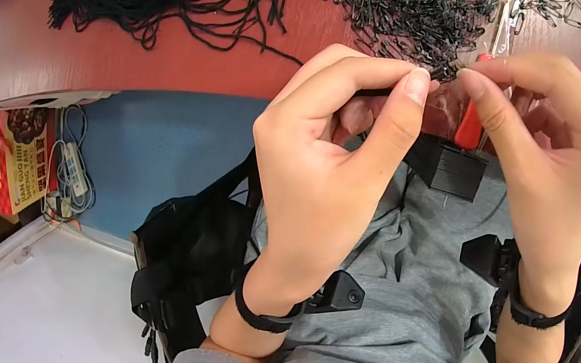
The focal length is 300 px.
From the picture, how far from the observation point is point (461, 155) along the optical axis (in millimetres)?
164

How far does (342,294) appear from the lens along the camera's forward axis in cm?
22.1

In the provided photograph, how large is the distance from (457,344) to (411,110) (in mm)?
385

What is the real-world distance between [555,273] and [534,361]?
0.169m

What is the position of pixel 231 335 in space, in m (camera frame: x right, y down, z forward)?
(-0.062, 0.139, 0.253)

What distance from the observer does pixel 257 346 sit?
0.877 feet

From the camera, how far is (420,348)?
0.877ft

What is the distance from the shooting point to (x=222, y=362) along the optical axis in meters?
0.232

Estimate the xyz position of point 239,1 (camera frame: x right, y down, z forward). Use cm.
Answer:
(-3.9, -11.5, 16.8)

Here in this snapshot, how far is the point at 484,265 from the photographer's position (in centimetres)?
18.0

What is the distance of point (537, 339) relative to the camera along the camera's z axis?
179mm

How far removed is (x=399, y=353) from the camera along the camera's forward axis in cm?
25.8

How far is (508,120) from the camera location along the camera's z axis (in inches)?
4.15

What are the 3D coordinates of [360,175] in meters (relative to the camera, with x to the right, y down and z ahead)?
(0.029, -0.003, 0.122)
